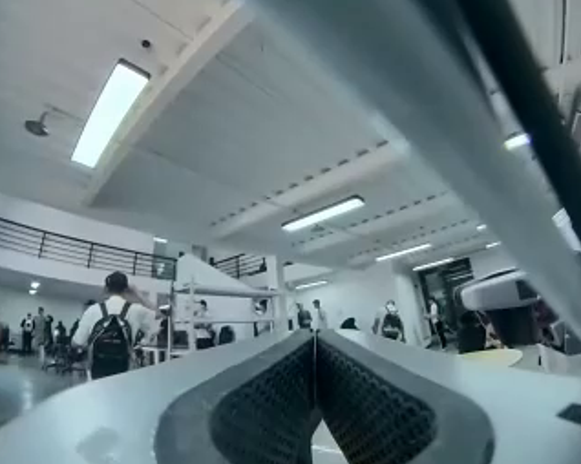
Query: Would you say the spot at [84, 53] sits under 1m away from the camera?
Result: no
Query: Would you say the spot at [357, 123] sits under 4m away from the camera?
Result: yes
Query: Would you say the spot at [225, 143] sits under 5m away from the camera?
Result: yes
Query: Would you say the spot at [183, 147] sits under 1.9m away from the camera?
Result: no
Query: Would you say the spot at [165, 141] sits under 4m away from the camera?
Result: yes
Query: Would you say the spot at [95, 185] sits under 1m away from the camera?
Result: no
